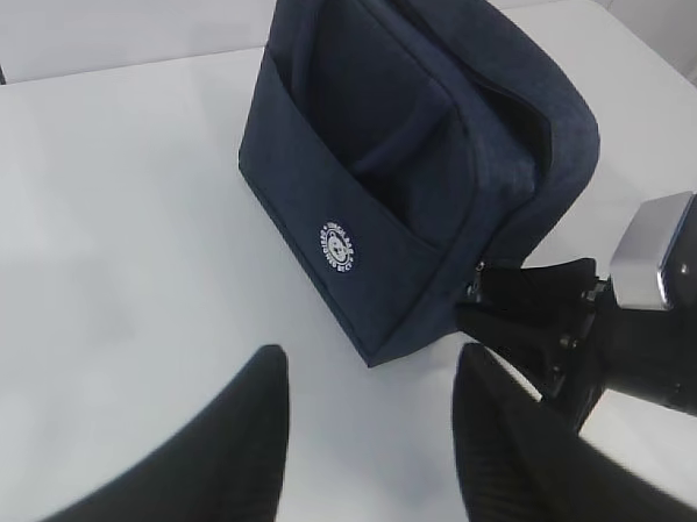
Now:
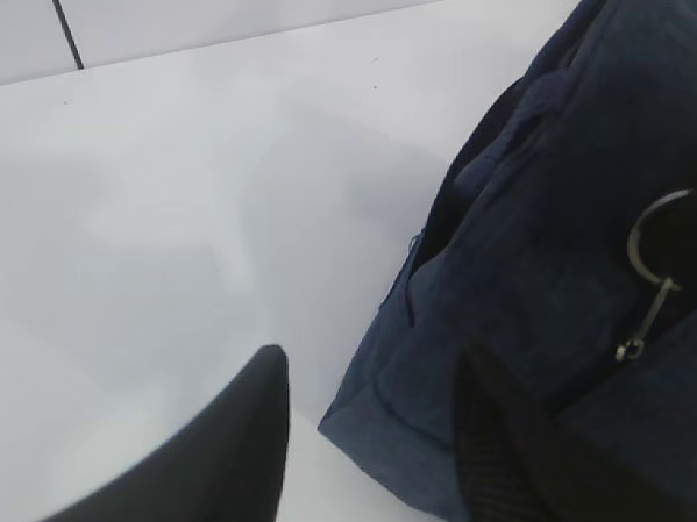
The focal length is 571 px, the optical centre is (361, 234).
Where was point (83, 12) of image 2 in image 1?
[9, 32]
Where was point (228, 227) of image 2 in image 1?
[142, 216]
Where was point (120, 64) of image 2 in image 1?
[41, 77]
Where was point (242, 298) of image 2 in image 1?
[155, 273]
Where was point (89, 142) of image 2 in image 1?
[14, 144]
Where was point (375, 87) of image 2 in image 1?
hidden
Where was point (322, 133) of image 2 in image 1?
[224, 140]
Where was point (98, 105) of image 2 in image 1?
[22, 112]
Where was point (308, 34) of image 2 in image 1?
[212, 57]
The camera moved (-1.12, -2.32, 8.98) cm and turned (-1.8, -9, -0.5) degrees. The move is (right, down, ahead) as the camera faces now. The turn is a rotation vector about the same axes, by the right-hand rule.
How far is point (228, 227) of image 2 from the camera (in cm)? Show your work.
In image 1: (142, 216)
Lens distortion: small
With the camera's turn undone = (142, 216) rotated by (1.8, 9, 0.5) degrees = (240, 198)
Disparity in y = 198 − 227 = -29 px
Pixels from centre = 198 − 234 = -36 px
Depth = (focal length × move down − pixels from centre × move ahead) / disparity = (571 × (-2.32) − (-36) × 8.98) / (-29) = (-1324.72 − (-323.28)) / (-29) = -1001.44 / (-29) = 34.5 cm
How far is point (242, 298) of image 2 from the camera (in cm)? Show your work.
In image 1: (155, 273)
Lens distortion: small
With the camera's turn undone = (155, 273) rotated by (1.8, 9, 0.5) degrees = (252, 252)
Disparity in y = 252 − 298 = -46 px
Pixels from centre = 252 − 234 = 18 px
Depth = (focal length × move down − pixels from centre × move ahead) / disparity = (571 × (-2.32) − 18 × 8.98) / (-46) = (-1324.72 − 161.64) / (-46) = -1486.36 / (-46) = 32.3 cm
